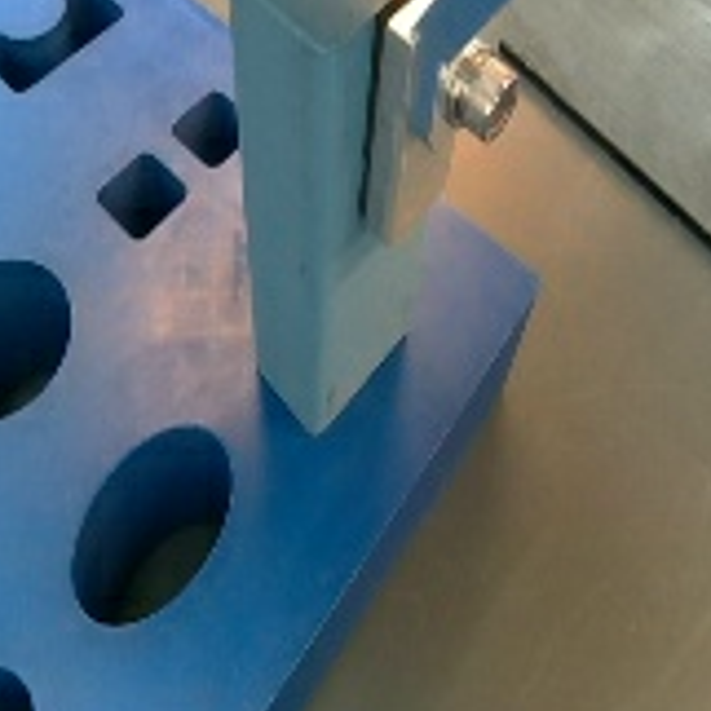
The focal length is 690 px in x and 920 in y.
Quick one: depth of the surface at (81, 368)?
approx. 19.0 centimetres

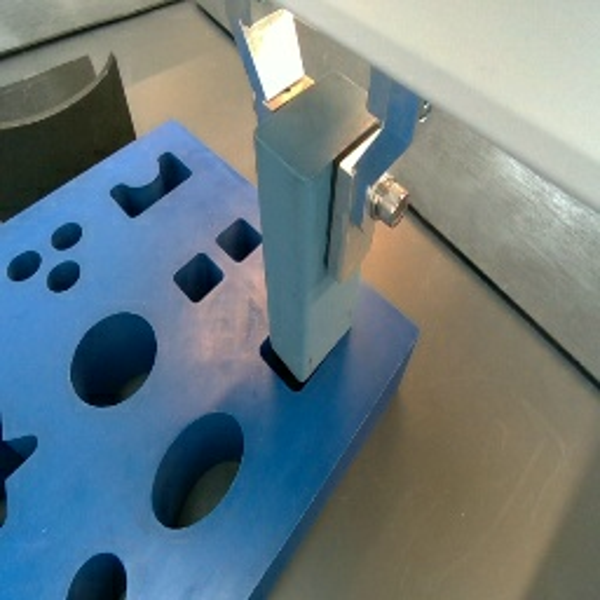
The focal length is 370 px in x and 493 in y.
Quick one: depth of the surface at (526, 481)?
approx. 21.5 centimetres

